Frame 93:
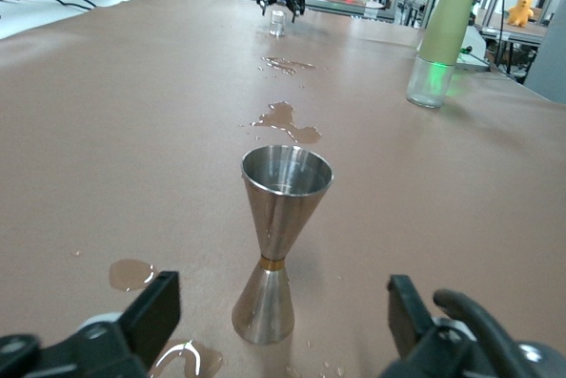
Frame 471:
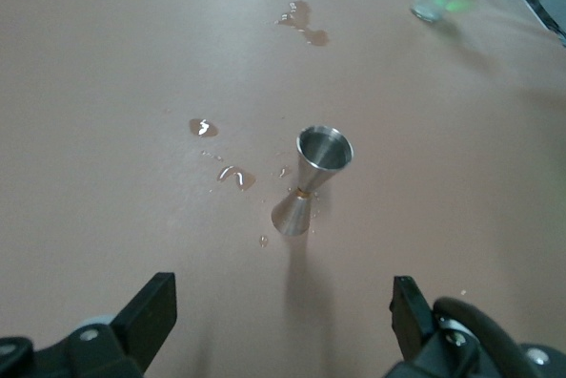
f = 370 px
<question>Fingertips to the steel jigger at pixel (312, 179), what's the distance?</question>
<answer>160 mm</answer>
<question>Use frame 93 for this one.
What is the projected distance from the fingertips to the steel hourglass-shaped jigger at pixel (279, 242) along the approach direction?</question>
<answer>37 mm</answer>
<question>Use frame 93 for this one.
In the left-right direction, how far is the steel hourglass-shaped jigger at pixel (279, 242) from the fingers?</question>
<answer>6 mm left</answer>
